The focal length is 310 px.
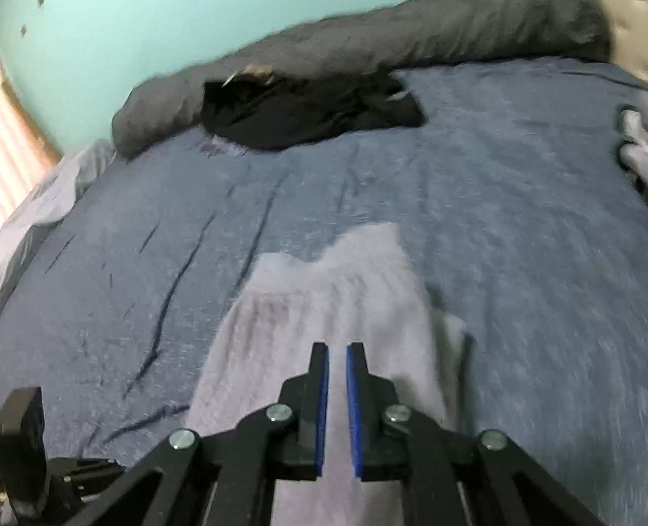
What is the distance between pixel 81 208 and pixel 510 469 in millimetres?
1325

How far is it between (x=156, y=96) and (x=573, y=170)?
3.941 ft

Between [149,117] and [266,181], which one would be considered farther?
[149,117]

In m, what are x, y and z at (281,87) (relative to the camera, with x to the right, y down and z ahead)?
(-0.111, -0.449, 0.698)

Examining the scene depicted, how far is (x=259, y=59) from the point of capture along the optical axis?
0.802 meters

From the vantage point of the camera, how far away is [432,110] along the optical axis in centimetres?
51.3

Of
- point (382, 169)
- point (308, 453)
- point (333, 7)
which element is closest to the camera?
point (308, 453)

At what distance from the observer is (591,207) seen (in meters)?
0.251

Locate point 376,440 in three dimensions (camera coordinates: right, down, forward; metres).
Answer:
(0.013, 0.044, 0.068)

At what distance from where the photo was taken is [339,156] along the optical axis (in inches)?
19.15

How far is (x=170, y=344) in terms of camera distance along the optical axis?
332 millimetres

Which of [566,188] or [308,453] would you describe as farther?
[566,188]

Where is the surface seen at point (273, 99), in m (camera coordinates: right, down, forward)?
(-0.129, -0.407, 0.692)

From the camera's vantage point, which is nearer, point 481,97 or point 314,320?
point 314,320

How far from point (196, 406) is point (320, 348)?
0.169 metres

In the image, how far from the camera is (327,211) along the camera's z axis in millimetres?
396

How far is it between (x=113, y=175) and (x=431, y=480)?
1.346 m

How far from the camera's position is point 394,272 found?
0.661 ft

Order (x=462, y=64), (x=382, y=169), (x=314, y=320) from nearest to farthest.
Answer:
(x=314, y=320) → (x=382, y=169) → (x=462, y=64)

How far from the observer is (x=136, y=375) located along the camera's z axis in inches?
12.37

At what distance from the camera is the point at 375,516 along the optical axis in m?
0.110

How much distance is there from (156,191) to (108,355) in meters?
0.451

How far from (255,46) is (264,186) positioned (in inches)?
28.37
